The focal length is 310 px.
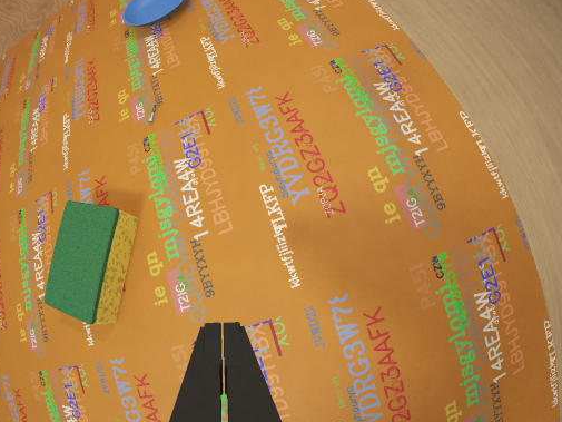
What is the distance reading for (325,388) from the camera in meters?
0.193

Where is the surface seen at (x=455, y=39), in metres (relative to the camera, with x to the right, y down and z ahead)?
(0.709, -0.658, 0.967)

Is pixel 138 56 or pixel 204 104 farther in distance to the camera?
pixel 138 56

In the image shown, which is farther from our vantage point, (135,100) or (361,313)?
(135,100)

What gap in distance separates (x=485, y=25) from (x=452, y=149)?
129.7 centimetres

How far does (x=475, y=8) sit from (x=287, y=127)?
4.704ft

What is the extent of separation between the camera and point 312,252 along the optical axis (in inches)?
8.68

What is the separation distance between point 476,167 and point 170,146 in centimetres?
26.2

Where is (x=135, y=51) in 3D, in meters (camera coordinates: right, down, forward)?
(-0.162, -0.191, 0.304)

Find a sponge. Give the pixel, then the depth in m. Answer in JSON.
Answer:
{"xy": [90, 262], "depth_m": 0.202}

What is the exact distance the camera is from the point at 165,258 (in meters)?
0.232

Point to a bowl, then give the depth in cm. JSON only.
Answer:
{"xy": [155, 3], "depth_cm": 32.1}

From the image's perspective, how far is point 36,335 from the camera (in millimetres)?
226

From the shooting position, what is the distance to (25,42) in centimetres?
37.9

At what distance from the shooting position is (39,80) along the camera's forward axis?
1.078 feet

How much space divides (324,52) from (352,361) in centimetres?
25.9

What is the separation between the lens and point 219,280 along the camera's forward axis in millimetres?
223

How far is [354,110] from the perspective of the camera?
246mm
